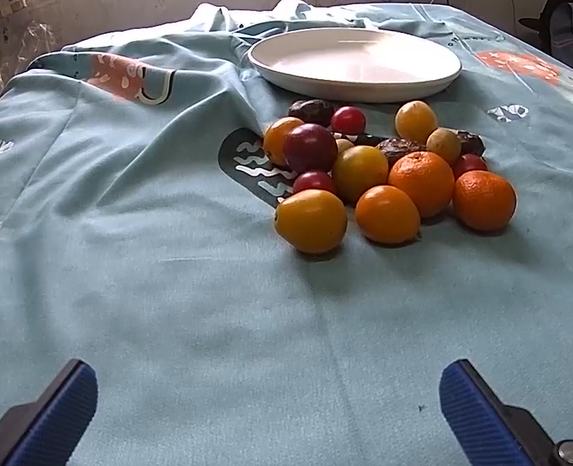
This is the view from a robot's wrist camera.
- range to pixel <538, 229> (meters): 0.26
- range to the counter at pixel <129, 287> (meters): 0.24
- range to the dark red plum at pixel <309, 147> (meters): 0.29
- range to the white plate at pixel <354, 65> (meters): 0.51
